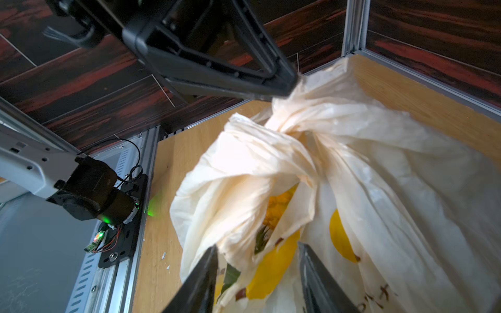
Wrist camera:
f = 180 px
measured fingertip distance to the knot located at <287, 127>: 0.066 m
